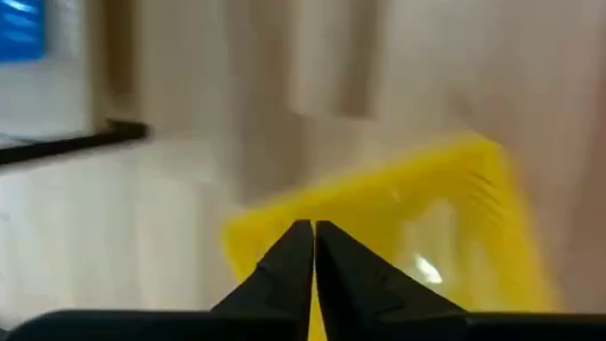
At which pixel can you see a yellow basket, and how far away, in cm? <409, 240>, 19.5 centimetres
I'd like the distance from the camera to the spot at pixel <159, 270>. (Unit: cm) 25.3 centimetres
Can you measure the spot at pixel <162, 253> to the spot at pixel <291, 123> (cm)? 13.1 centimetres
